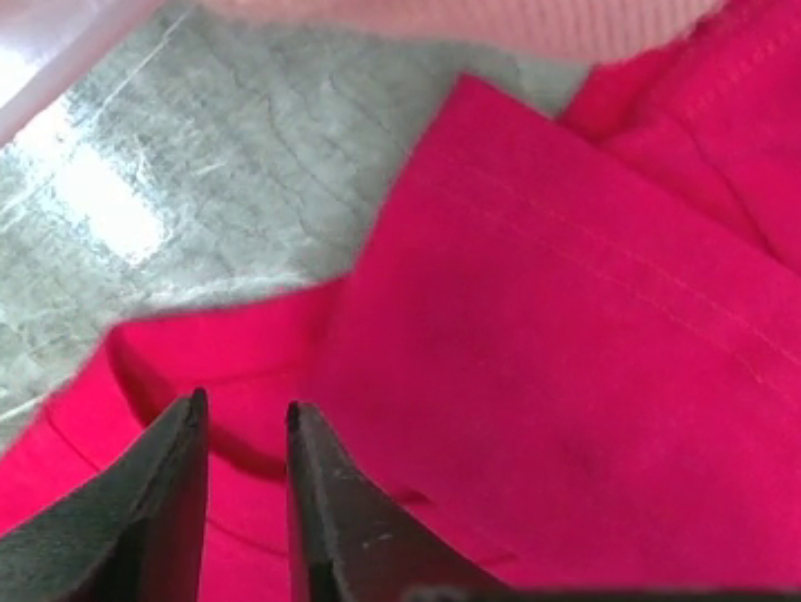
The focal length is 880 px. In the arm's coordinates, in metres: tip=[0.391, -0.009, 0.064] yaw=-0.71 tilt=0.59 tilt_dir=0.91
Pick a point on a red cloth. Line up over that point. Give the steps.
Red cloth: at (670, 341)
Going straight down, the gripper lands at: (264, 330)
Gap right in the picture: about 0.087 m
Gap up in the picture: about 0.002 m
Picture right, in the arm's axes = (cos(yaw), sin(yaw)) = (cos(-0.71), sin(-0.71)) = (0.758, -0.652)
Picture up, in the arm's axes = (-sin(yaw), cos(yaw)) = (0.652, 0.758)
Move = gap right * picture right + gap up * picture up = 0.087 * (0.758, -0.652) + 0.002 * (0.652, 0.758) = (0.067, -0.055) m
Target = tip + move = (0.391, -0.009) + (0.067, -0.055) = (0.458, -0.064) m
Length of the move = sqrt(0.067^2 + (-0.055)^2) = 0.087 m
Lined up already (within 0.02 m)? 0.087 >= 0.02, so no
